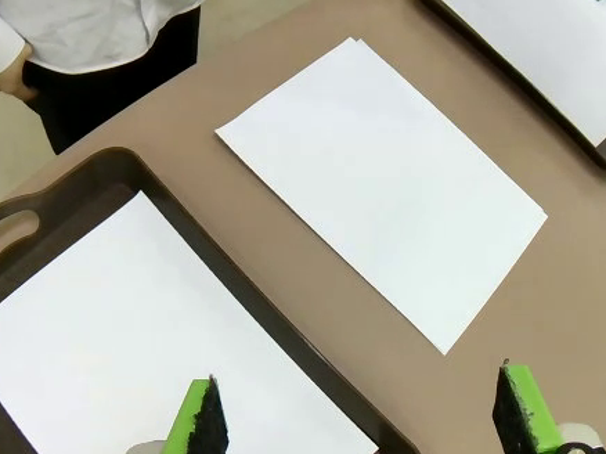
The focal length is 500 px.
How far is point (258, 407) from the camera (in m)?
0.378
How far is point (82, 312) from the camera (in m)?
0.369
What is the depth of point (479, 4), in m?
0.597
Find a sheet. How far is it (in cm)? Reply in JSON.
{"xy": [92, 353], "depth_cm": 35.9}
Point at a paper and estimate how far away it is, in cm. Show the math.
Position in the image: (353, 148)
Edges: (285, 83), (497, 286)
Apparent size = √((497 - 285)² + (286 - 83)²) = 294 px
Real size ≈ 30.0 cm
Distance = focal length × real size / apparent size = 500 × 30.0 / 294 = 51.0 cm
